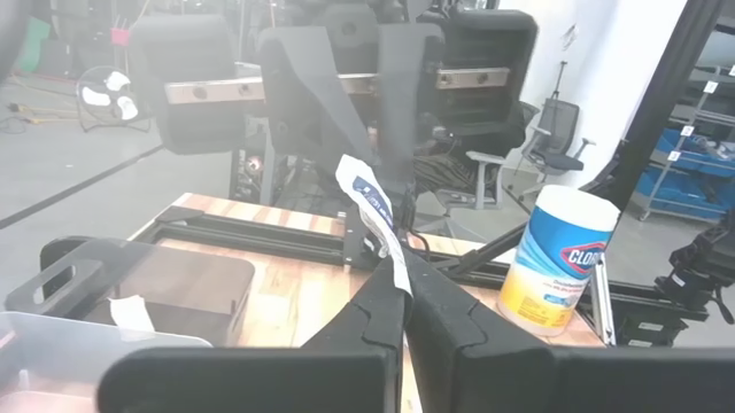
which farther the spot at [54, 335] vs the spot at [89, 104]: The spot at [89, 104]
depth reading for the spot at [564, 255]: 0.51m
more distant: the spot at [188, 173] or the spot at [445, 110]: The spot at [188, 173]
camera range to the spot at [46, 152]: 2.84m
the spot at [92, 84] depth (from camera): 3.43m
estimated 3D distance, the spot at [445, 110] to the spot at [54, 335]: 0.38m
